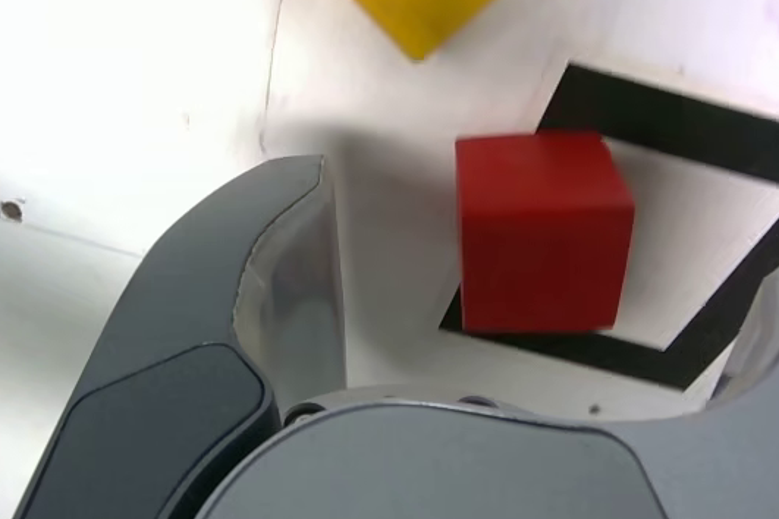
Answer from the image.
Right or left? Which way must the red cube seen at <543, 198> be moved for it to appear horizontally centred in the photo?
(1) left
(2) right
Answer: (1)
The gripper's maximum opening is 0.028 m. Is the red cube seen at <543, 198> too wide to go between the fingers?
(1) Yes
(2) No
Answer: (1)
